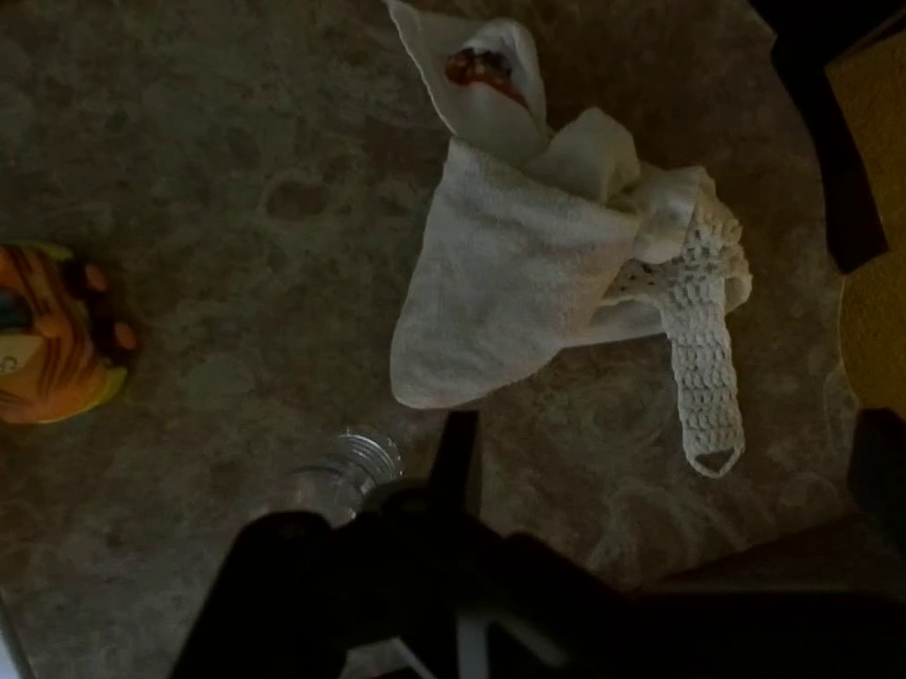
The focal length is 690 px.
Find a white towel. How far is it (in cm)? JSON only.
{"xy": [579, 253], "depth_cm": 41.3}
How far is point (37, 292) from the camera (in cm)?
43.0
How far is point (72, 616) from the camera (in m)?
0.491
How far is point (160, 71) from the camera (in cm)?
47.3
